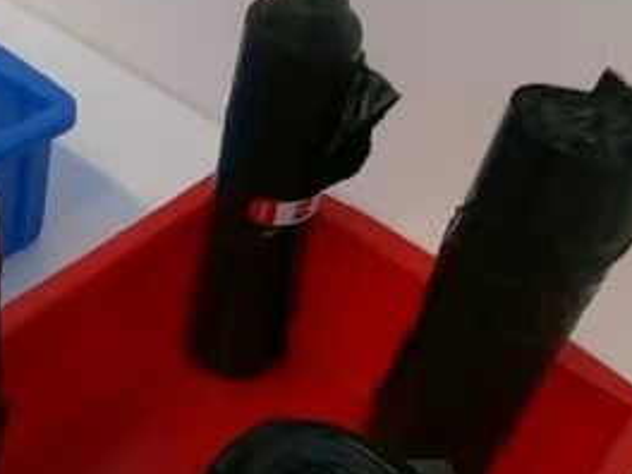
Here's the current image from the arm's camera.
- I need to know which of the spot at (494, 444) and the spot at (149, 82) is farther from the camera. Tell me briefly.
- The spot at (149, 82).
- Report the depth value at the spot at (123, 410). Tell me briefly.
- Approximately 35.4 cm.
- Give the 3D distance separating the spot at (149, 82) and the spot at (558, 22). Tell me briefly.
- roughly 23.5 cm
